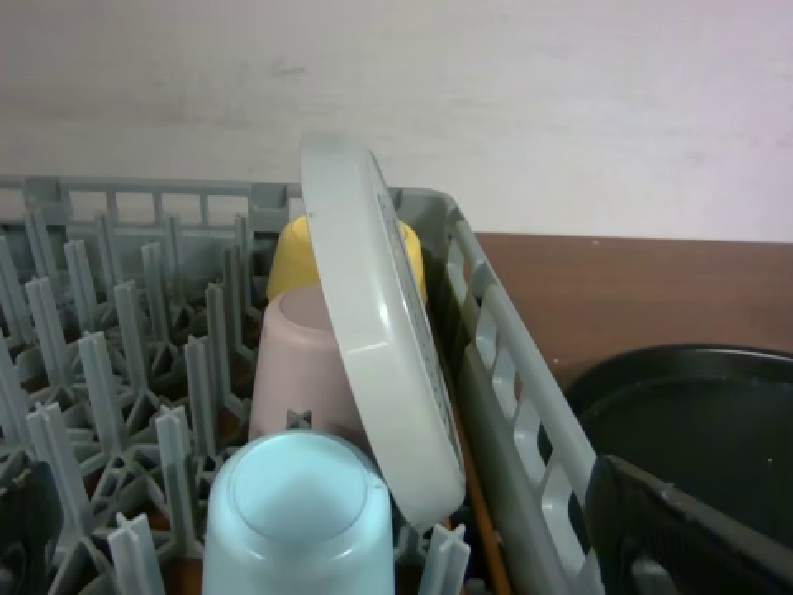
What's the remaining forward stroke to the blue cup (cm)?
3.7 centimetres
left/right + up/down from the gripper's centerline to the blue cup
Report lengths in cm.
0.7 centimetres left / 5.8 centimetres down
